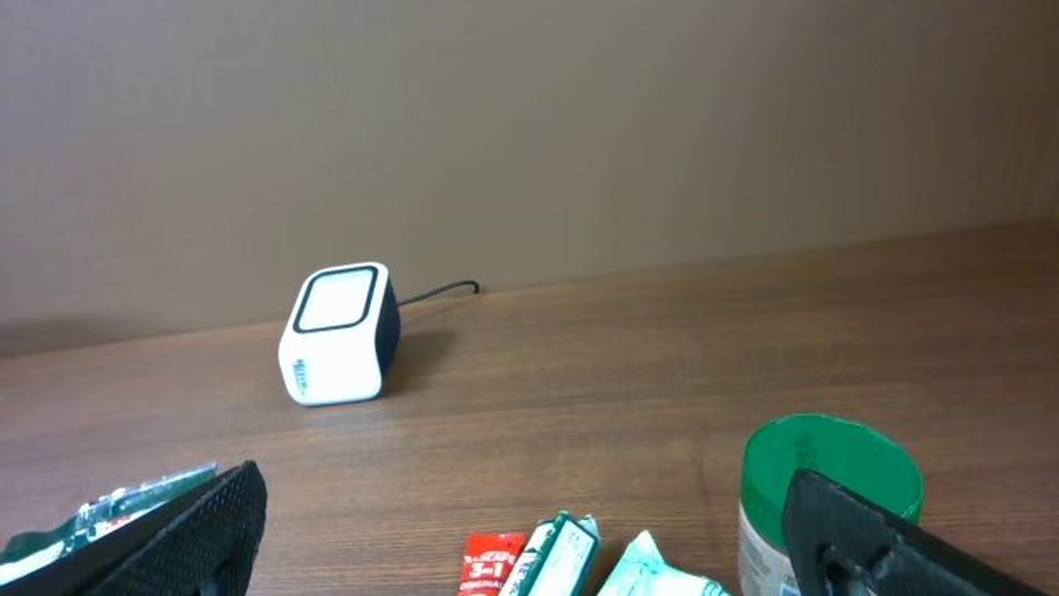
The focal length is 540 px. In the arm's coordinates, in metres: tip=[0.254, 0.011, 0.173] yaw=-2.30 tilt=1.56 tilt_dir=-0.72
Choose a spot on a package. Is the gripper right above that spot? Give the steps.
Package: pixel (649, 565)
Where the gripper would land: below the image
Gap right in the image ~ 0.034 m
Gap up in the image ~ 0.105 m
Image right, in the arm's axes = (cos(yaw), sin(yaw)) = (cos(-2.30), sin(-2.30)) = (-0.666, -0.746)
Image up, in the arm's axes = (-sin(yaw), cos(yaw)) = (0.746, -0.666)
Move = gap right * image right + gap up * image up = 0.034 * (-0.666, -0.746) + 0.105 * (0.746, -0.666) = (0.056, -0.095) m
Goal = tip + move = (0.254, 0.011) + (0.056, -0.095) = (0.310, -0.084) m
Length of the move = sqrt(0.056**2 + (-0.095)**2) = 0.110 m
Lined up (within 0.02 m)? 0.110 >= 0.02, so no
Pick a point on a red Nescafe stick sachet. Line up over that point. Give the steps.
Red Nescafe stick sachet: pixel (493, 548)
Where the gripper would land: below the image
Gap right in the image ~ -0.044 m
Gap up in the image ~ 0.129 m
Image right, in the arm's axes = (cos(yaw), sin(yaw)) = (cos(-2.30), sin(-2.30)) = (-0.666, -0.746)
Image up, in the arm's axes = (-sin(yaw), cos(yaw)) = (0.746, -0.666)
Move = gap right * image right + gap up * image up = -0.044 * (-0.666, -0.746) + 0.129 * (0.746, -0.666) = (0.126, -0.053) m
Goal = tip + move = (0.254, 0.011) + (0.126, -0.053) = (0.380, -0.042) m
Length of the move = sqrt(0.126**2 + (-0.053)**2) = 0.137 m
Already lined up (within 0.02 m)? 0.137 >= 0.02, so no
